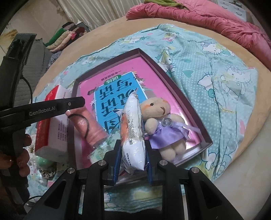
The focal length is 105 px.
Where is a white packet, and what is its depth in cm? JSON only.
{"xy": [133, 132], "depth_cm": 10.4}
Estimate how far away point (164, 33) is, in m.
0.332
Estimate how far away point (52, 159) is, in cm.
16.6
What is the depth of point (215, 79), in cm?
16.5
